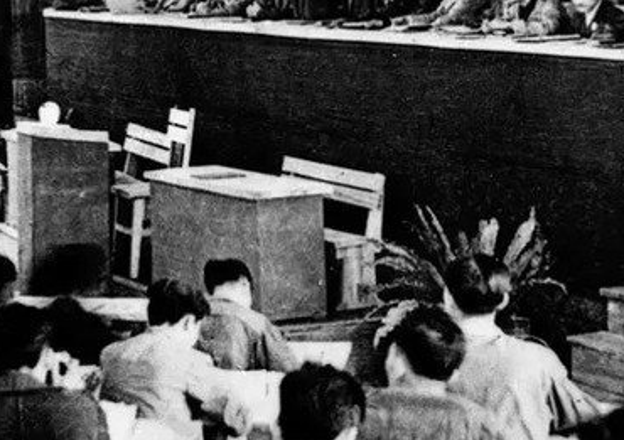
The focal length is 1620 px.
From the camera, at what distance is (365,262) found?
812cm

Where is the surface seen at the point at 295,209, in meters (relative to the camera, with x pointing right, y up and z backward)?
(-0.07, 0.05, -7.44)

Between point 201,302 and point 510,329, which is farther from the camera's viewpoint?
point 510,329

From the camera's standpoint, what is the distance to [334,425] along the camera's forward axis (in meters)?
3.28

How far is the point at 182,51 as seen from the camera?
33.0 feet

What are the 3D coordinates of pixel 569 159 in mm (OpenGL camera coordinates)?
(1177, 277, -7407)

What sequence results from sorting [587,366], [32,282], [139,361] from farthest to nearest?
[32,282]
[587,366]
[139,361]

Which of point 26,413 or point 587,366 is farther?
point 587,366

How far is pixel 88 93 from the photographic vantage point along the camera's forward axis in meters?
11.1

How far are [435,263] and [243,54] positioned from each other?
2258 millimetres

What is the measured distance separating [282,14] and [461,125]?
7.29 feet

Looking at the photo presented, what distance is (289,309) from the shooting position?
24.3ft

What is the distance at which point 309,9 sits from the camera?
32.2 ft

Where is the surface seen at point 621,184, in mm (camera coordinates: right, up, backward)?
(1373, 157, -7180)

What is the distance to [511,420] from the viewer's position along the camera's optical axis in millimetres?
4112

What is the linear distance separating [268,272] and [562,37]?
180 centimetres

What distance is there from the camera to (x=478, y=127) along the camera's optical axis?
7.90 m

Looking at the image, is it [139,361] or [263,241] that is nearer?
[139,361]

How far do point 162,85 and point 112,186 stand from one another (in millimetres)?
1251

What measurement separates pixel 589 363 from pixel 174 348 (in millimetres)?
2997

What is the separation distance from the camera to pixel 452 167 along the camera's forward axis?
806cm

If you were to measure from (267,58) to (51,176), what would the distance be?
5.54ft

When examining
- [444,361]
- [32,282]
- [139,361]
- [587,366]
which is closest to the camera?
[444,361]
